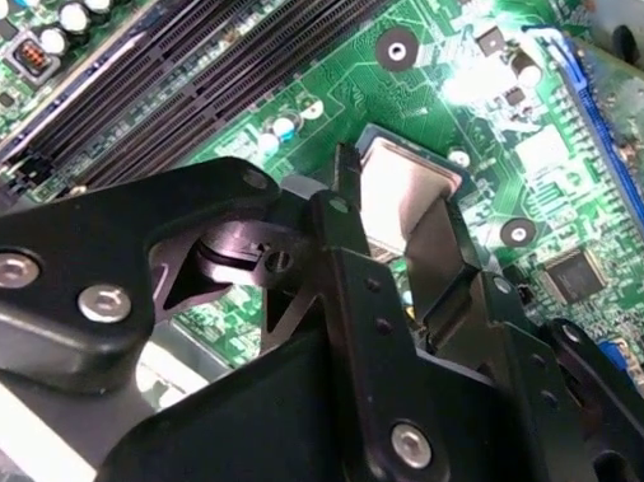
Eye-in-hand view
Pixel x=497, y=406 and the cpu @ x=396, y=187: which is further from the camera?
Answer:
The cpu @ x=396, y=187.
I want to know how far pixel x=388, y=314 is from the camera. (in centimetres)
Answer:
Approx. 8.5 cm.
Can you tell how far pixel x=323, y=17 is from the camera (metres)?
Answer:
Approx. 0.131 m.
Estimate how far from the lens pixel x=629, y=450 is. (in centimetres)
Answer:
Approx. 9.0 cm.
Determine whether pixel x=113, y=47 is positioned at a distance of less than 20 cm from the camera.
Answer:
Yep.
